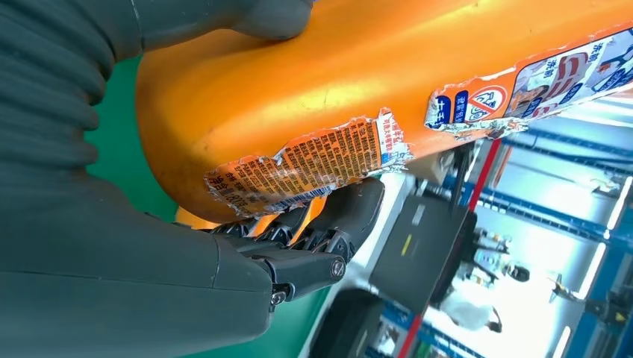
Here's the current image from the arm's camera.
less depth (pixel (126, 180) vs pixel (484, 253)) = Pixel (126, 180).
distance from camera to pixel (497, 260) = 3.437 metres.
measured depth of pixel (333, 339) = 0.813 metres.
pixel (123, 151) distance from viewpoint = 0.291 metres.
d(pixel (333, 339), pixel (138, 166)) = 0.690 metres.
3D distance between pixel (126, 180) and pixel (497, 260) = 3.890 metres.
camera range to pixel (138, 166) = 0.305 metres.
